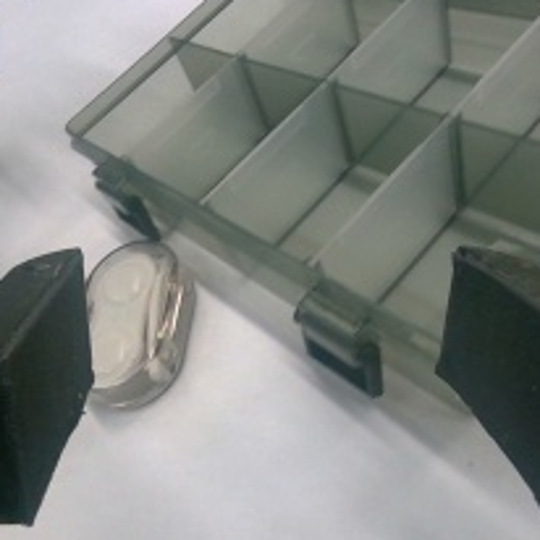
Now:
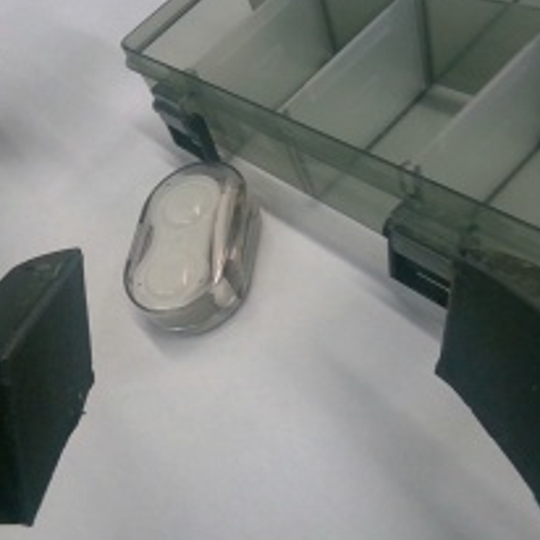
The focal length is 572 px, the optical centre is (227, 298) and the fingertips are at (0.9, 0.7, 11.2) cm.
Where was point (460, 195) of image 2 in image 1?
[354, 293]
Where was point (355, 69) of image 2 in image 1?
[276, 157]
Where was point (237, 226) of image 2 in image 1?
[168, 306]
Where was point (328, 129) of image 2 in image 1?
[245, 221]
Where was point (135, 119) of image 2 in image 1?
[84, 191]
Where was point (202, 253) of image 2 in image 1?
[138, 331]
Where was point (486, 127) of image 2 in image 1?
[386, 219]
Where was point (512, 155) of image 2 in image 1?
[418, 238]
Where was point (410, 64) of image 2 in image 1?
[330, 148]
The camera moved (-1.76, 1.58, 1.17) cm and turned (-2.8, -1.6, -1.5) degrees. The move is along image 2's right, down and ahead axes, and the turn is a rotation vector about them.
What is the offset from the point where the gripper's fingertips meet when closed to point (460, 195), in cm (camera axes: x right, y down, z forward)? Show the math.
In image 1: (354, 293)
Lens distortion: small
Without the rotation = (354, 293) rotated by (2.8, 1.6, 1.5) degrees = (372, 268)
Shift in x = 372 - 460 = -88 px
Pixels from centre = 372 - 227 = 145 px
Depth = (focal length · move right - pixels from centre · move ahead) / shift = (572 · (-1.76) - 145 · 1.17) / (-88) = (-1006.72 - 169.65) / (-88) = -1176.37 / (-88) = 13.4 cm
Right of the camera = (x - centre x) · depth / focal length = (460 - 227) · 13.4 / 572 = 5.5 cm
Down from the camera = (y - centre y) · depth / focal length = (195 - 298) · 13.4 / 572 = -2.4 cm
From the fingertips = (right, down, depth) - fingertips = (5.5, -2.4, 13.4) - (0.9, 0.7, 11.2) = (4.6, -3.1, 2.2) cm
Is that point where the fingertips would close? no
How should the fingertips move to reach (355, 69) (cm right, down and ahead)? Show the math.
In image 1: (276, 157)
Lens distortion: small
Without the rotation = (276, 157) rotated by (2.8, 1.6, 1.5) degrees = (297, 128)
Shift in y = 128 - 69 = 59 px
Pixels from centre = 128 - 298 = -170 px
Depth = (focal length · move down - pixels from centre · move ahead) / shift = (572 · 1.58 - (-170) · 1.17) / 59 = (903.76 - (-198.9)) / 59 = 1102.66 / 59 = 18.7 cm
Right of the camera = (x - centre x) · depth / focal length = (355 - 227) · 18.7 / 572 = 4.2 cm
Down from the camera = (y - centre y) · depth / focal length = (69 - 298) · 18.7 / 572 = -7.5 cm
From the fingertips = (right, down, depth) - fingertips = (4.2, -7.5, 18.7) - (0.9, 0.7, 11.2) = (3.3, -8.2, 7.5) cm
Is that point where the fingertips would close? no
